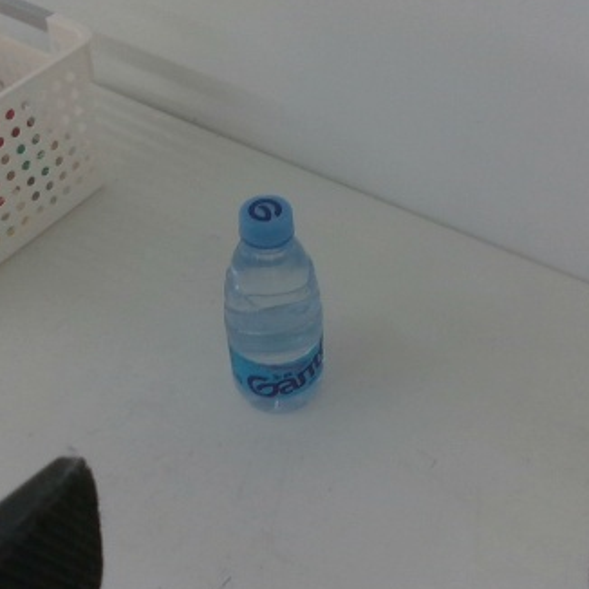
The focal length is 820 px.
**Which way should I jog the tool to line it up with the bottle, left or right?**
left

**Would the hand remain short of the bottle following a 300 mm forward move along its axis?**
Yes.

